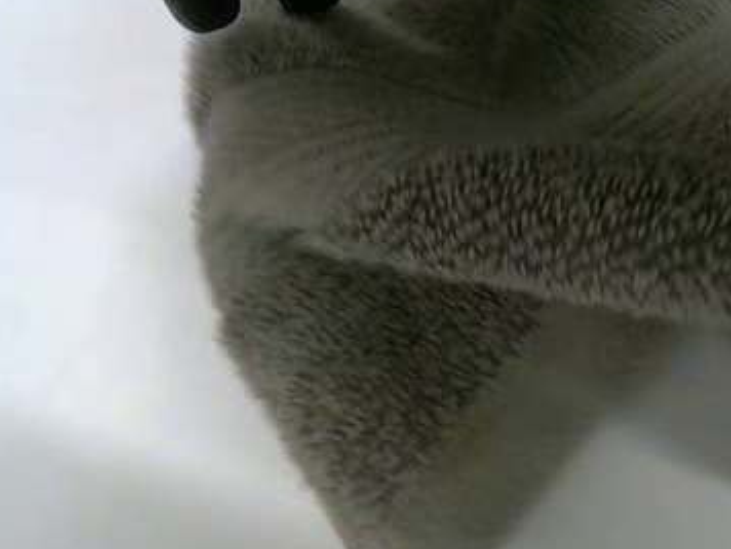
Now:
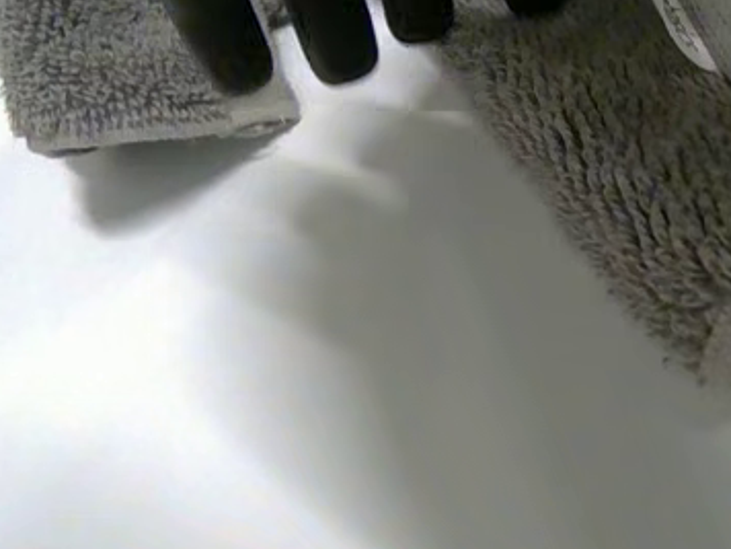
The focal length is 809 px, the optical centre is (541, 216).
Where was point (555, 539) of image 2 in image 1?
out of view
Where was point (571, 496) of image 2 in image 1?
out of view
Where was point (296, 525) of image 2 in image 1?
out of view
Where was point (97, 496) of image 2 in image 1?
out of view
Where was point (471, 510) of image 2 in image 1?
out of view
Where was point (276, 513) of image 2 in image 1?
out of view
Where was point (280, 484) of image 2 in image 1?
out of view
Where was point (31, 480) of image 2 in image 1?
out of view
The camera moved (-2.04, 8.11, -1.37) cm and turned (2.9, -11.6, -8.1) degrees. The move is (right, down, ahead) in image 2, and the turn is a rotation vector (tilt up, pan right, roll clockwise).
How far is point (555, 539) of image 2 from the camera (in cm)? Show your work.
In image 1: out of view, so can't triangulate
Depth ≈ 12.1 cm
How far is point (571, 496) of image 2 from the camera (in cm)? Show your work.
In image 1: out of view, so can't triangulate
Depth ≈ 12.5 cm
